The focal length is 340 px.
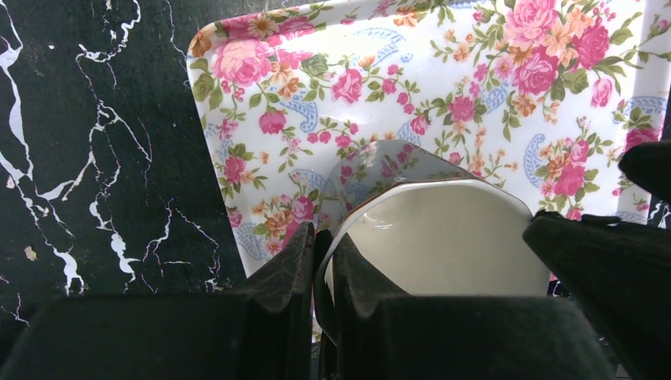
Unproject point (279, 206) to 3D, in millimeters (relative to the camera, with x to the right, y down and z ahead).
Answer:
(-32, 8, 223)

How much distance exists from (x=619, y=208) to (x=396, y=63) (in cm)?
21.6

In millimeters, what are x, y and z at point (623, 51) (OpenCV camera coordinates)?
(196, -94, 225)

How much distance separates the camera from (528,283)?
123mm

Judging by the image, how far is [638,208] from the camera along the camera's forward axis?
10.13 inches

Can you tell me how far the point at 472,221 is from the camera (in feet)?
0.481

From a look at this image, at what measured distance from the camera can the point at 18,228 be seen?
0.205 metres

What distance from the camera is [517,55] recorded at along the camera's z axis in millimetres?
215

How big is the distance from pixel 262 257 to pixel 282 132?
86mm

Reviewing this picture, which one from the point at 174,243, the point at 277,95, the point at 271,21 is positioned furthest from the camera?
the point at 174,243

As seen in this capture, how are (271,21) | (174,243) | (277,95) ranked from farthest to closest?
(174,243), (277,95), (271,21)

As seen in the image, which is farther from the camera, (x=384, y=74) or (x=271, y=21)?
(x=384, y=74)

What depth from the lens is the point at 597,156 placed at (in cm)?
24.8

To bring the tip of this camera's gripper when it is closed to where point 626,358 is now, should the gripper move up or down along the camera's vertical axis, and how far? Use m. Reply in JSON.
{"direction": "down", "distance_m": 0.029}

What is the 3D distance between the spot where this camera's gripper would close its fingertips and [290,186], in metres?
0.077

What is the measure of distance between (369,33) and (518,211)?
0.134 m

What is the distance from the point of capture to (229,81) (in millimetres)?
195

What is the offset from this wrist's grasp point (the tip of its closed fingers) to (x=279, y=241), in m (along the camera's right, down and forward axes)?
(-0.031, 0.014, 0.081)

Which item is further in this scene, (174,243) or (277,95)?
(174,243)

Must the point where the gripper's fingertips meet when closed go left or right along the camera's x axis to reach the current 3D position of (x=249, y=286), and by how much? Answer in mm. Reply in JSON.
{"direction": "left", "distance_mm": 17}

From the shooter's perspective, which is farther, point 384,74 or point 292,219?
point 292,219

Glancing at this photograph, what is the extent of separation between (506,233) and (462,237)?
0.028 m

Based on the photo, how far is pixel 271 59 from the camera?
195 millimetres

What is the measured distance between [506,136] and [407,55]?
0.089 metres

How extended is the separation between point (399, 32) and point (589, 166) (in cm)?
17.5

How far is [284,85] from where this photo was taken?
200 mm

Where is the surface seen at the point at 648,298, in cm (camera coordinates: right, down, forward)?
(8.2, 2.7, 8.7)
